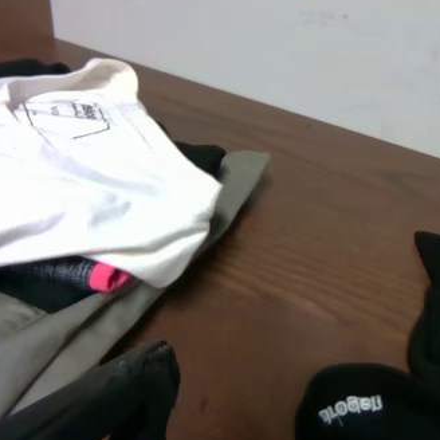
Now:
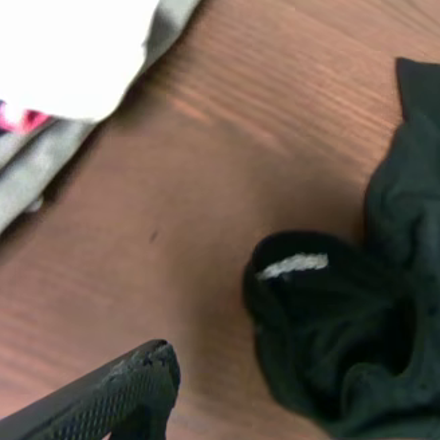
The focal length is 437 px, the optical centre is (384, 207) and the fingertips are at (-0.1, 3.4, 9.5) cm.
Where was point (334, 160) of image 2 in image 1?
[374, 320]
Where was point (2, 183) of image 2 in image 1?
[72, 345]
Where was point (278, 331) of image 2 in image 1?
out of view
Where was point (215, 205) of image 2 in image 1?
[263, 370]
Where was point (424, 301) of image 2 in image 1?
out of view
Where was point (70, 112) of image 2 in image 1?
[146, 274]
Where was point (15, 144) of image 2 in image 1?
[93, 307]
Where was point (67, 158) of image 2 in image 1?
[130, 327]
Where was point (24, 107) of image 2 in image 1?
[113, 267]
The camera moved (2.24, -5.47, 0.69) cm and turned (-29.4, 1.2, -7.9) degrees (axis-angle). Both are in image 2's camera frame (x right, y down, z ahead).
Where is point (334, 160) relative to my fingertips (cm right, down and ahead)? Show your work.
In image 1: (374, 320)
Lens distortion: small
Without the rotation = (374, 320) rotated by (29.4, -1.2, 7.9) degrees = (365, 88)
Parallax in y = 88 − 160 = -72 px
Pixels from centre = 88 − 207 = -119 px
Depth = (focal length × move down − pixels from centre × move ahead) ÷ parallax = (437 × (-5.47) − (-119) × 0.69) ÷ (-72) = (-2390.39 − (-82.11)) ÷ (-72) = -2308.28 ÷ (-72) = 32.1 cm
Right of the camera = (x − centre x) × depth ÷ focal length = (334 − 384) × 32.1 ÷ 437 = -3.7 cm
Down from the camera = (y − centre y) × depth ÷ focal length = (160 − 207) × 32.1 ÷ 437 = -3.5 cm
Offset = (right, down, depth) − fingertips = (-3.7, -3.5, 32.1) − (-0.1, 3.4, 9.5) = (-3.6, -6.9, 22.6) cm
Between the fingers? no
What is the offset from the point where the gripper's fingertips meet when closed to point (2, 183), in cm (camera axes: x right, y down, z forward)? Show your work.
In image 1: (72, 345)
Lens distortion: small
Without the rotation = (72, 345) rotated by (29.4, -1.2, 7.9) degrees = (58, 70)
Parallax in y = 70 − 183 = -113 px
Pixels from centre = 70 − 207 = -137 px
Depth = (focal length × move down − pixels from centre × move ahead) ÷ parallax = (437 × (-5.47) − (-137) × 0.69) ÷ (-113) = (-2390.39 − (-94.53)) ÷ (-113) = -2295.86 ÷ (-113) = 20.3 cm
Right of the camera ≈ -18.0 cm
Down from the camera ≈ -1.1 cm
Offset = (right, down, depth) − fingertips = (-18.0, -1.1, 20.3) − (-0.1, 3.4, 9.5) = (-17.9, -4.5, 10.8) cm
Between the fingers? no
